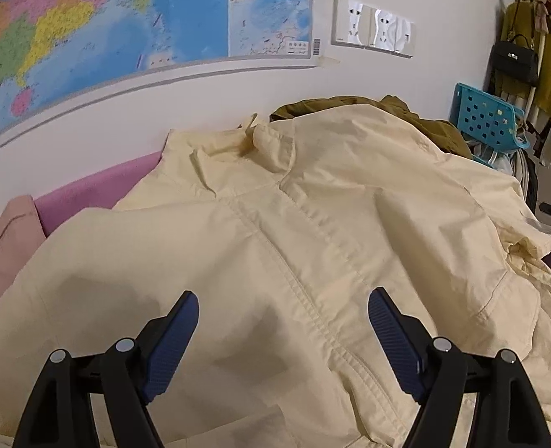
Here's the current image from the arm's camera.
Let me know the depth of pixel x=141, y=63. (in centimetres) Roughly 23.2 cm from the viewpoint.
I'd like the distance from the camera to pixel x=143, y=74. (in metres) The camera is 0.242 m from pixel x=143, y=74.
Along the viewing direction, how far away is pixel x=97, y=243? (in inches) Somewhere near 7.4 in.
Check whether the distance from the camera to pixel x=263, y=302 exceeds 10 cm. Yes
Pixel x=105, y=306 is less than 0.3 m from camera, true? Yes
